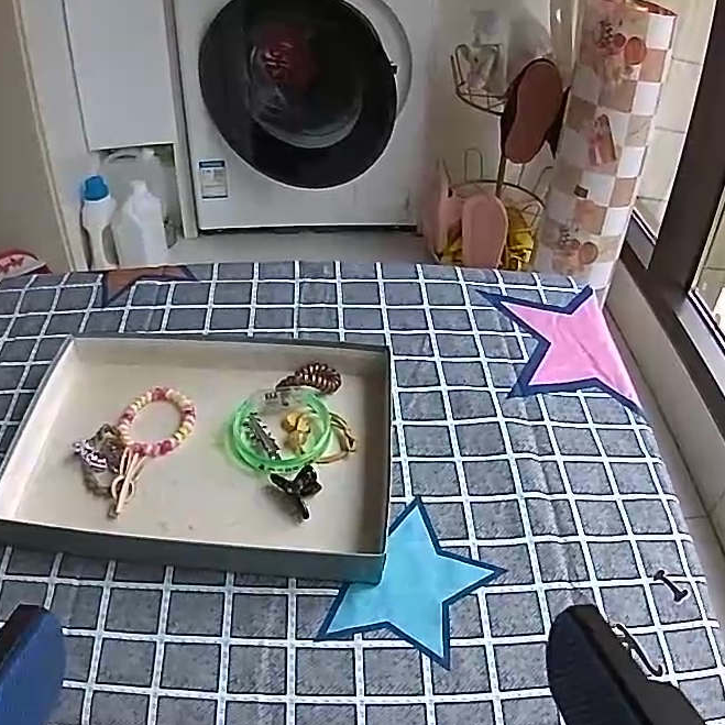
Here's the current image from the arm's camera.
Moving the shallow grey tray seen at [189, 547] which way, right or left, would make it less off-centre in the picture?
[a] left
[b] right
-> b
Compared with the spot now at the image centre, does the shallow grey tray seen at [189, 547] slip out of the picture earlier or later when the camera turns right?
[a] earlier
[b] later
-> a
